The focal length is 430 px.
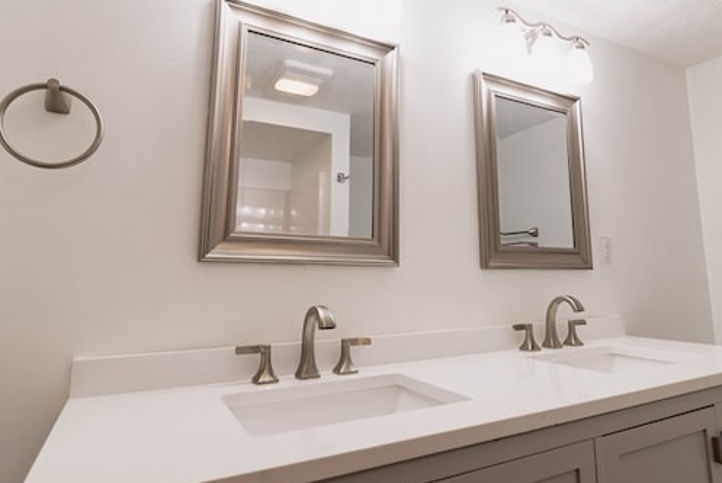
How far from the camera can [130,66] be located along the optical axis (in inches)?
41.2

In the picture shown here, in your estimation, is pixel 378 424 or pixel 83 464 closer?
pixel 83 464

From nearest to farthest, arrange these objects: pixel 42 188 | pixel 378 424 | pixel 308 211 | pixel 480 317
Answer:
1. pixel 378 424
2. pixel 42 188
3. pixel 308 211
4. pixel 480 317

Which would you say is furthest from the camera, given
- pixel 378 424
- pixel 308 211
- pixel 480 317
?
pixel 480 317

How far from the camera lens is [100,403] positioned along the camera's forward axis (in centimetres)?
90

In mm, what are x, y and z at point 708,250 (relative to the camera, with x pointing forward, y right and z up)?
(2054, 1735, -46)

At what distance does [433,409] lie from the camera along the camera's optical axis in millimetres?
789

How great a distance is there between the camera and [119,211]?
3.33 feet

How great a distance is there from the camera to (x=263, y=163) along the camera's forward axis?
1.15m

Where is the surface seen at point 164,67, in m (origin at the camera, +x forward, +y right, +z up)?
(1.08, -0.48, 0.43)

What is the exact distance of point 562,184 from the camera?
1.66 meters

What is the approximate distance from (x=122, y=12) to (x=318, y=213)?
0.68m

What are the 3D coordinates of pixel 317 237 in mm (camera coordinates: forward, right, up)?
(1197, -117, 12)

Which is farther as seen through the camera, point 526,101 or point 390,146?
point 526,101

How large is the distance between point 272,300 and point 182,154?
0.43m

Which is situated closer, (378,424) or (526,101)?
(378,424)

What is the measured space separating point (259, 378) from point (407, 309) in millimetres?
476

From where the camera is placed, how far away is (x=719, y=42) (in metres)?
1.90

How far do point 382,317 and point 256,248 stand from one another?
42 centimetres

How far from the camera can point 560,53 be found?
1.75 metres

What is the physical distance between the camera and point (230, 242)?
43.1 inches

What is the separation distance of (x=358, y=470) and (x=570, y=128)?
1587 mm

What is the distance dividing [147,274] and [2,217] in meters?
0.29
